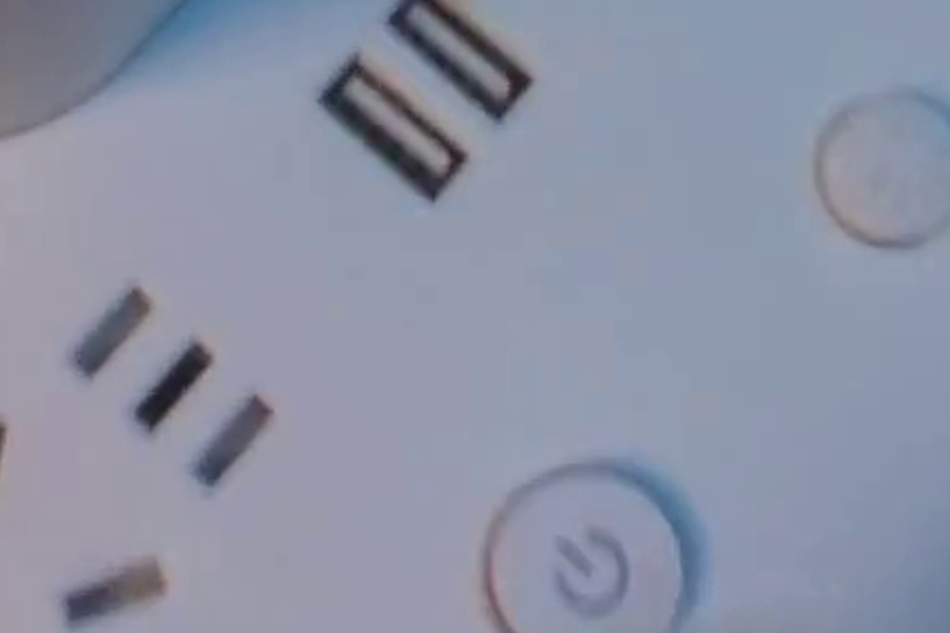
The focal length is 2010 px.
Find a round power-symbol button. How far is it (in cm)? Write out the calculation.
Location: (585, 578)
Opposite edges: (497, 618), (677, 529)
Size in pixels = √((677 − 497)² + (618 − 529)²) = 201 px
True size ≈ 1.5 cm
Depth = focal length × true size ÷ size in pixels = 2010 × 1.5 ÷ 201 = 15.0 cm
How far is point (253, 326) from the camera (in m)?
0.15
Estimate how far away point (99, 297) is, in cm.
15.4
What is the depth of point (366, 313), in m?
0.16
